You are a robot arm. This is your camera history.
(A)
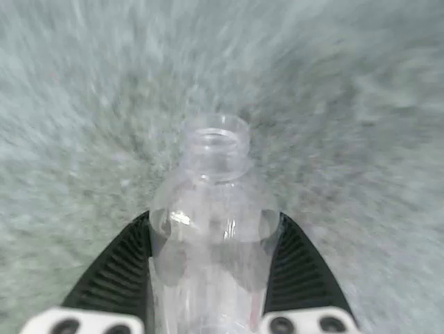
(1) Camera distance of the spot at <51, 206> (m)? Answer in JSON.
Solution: {"answer_m": 0.163}
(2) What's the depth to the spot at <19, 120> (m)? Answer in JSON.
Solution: {"answer_m": 0.145}
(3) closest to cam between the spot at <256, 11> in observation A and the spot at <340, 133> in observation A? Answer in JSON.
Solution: {"answer": "spot at <256, 11> in observation A"}
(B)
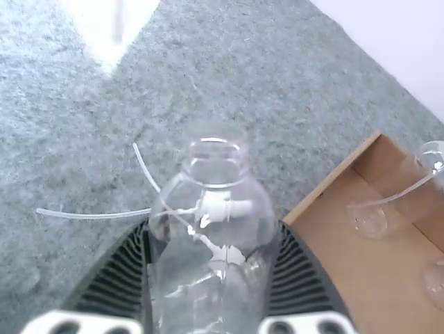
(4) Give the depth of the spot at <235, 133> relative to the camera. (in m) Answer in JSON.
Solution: {"answer_m": 0.280}
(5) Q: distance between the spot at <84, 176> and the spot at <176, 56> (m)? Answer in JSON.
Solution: {"answer_m": 0.155}
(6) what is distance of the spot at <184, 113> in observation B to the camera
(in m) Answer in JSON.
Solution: {"answer_m": 0.278}
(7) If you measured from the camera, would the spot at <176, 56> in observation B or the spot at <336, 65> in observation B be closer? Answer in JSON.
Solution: {"answer": "spot at <176, 56> in observation B"}
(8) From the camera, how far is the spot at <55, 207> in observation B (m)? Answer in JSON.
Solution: {"answer_m": 0.208}
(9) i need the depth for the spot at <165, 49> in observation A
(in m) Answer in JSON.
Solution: {"answer_m": 0.130}
